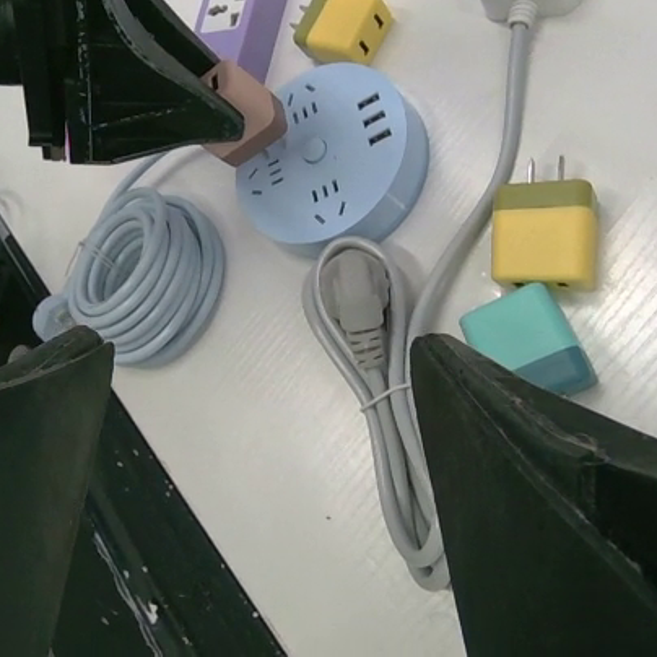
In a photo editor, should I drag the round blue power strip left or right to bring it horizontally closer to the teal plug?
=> right
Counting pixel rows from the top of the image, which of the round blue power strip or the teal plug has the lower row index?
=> the round blue power strip
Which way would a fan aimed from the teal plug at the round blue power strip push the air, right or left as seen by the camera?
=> left
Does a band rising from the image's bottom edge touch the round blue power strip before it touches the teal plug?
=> no
